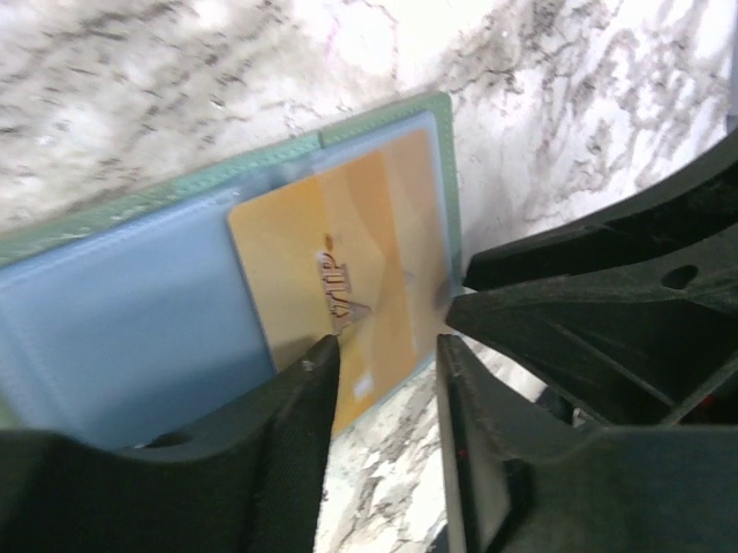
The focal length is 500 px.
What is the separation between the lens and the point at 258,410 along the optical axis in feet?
0.29

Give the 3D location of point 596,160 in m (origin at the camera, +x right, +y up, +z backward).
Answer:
(0.135, 0.069, -0.285)

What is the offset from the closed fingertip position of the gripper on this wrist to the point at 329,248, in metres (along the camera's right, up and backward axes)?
(-0.018, 0.029, -0.006)

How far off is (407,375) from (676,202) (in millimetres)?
114

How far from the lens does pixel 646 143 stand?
0.33 m

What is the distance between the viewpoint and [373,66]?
0.16m

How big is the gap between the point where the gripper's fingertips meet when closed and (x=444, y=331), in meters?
0.07

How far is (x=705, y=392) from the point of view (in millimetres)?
138

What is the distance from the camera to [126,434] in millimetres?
128

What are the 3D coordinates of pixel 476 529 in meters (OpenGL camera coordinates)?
(0.018, -0.042, -0.080)

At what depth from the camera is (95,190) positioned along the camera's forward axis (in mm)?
114

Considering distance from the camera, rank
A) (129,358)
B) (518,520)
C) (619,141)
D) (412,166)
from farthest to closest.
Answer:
(619,141) > (412,166) > (129,358) > (518,520)

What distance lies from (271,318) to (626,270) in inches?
4.18

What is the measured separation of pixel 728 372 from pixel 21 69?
182mm

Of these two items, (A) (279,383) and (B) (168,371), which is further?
(B) (168,371)

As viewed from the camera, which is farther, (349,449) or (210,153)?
(349,449)

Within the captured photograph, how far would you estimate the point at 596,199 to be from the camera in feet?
0.97

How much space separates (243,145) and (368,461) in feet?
0.43

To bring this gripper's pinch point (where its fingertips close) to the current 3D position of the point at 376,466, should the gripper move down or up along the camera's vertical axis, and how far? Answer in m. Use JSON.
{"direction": "down", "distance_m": 0.058}

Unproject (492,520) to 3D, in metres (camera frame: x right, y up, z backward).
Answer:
(0.017, -0.033, -0.066)

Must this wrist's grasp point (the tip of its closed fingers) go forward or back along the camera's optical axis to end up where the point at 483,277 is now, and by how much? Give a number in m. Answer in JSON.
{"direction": "forward", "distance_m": 0.046}

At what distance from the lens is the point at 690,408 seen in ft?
0.48

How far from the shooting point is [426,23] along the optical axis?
0.17m

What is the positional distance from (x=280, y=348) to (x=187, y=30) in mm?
86

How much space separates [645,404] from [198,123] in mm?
157

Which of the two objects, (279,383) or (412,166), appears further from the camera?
(412,166)

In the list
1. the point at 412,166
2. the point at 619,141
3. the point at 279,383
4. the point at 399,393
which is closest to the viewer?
the point at 279,383
